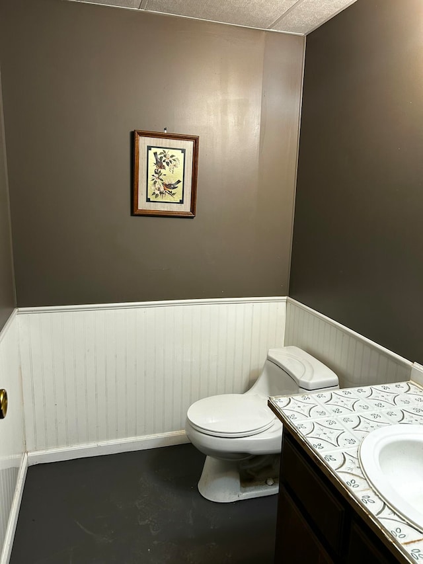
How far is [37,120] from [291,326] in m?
1.82

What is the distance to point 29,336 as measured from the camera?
7.25ft

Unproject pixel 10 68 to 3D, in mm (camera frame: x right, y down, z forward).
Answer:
(-948, -1009, 1957)

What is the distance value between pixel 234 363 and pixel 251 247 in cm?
74

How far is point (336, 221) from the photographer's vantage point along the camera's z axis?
6.97 feet

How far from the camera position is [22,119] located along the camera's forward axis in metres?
2.01

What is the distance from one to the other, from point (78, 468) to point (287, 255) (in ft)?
5.66

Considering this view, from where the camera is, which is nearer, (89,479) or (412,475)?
(412,475)

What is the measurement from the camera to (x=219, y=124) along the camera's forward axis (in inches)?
90.9

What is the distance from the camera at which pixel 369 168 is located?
6.18 ft

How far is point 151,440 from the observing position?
8.24ft

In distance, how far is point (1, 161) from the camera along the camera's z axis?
193 centimetres

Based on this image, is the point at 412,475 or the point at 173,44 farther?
the point at 173,44

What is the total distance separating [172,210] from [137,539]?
5.31ft

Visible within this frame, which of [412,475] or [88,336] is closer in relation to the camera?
[412,475]

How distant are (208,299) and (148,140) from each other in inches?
37.7

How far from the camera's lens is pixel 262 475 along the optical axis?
7.20 feet

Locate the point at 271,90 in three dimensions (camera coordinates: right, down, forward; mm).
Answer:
(341, -1093, 2361)

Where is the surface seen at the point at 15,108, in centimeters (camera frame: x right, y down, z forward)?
(-94, -84, 200)

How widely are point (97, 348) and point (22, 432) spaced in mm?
569

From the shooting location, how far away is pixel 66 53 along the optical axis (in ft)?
6.62
